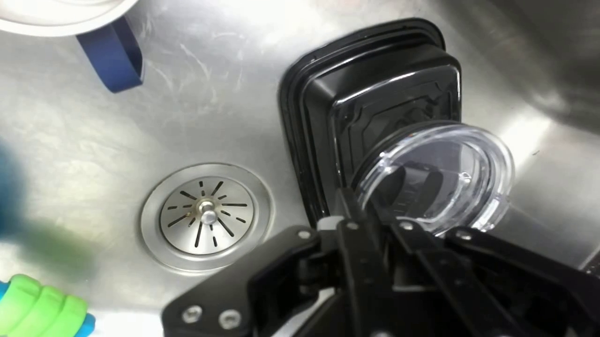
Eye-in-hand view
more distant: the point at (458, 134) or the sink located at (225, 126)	The sink located at (225, 126)
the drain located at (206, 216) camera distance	29.6 centimetres
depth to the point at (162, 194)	27.3 centimetres
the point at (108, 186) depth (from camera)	25.4 centimetres
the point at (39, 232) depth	25.3 centimetres
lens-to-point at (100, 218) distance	26.3 centimetres
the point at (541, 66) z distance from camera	30.6 centimetres
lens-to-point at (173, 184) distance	27.2 centimetres
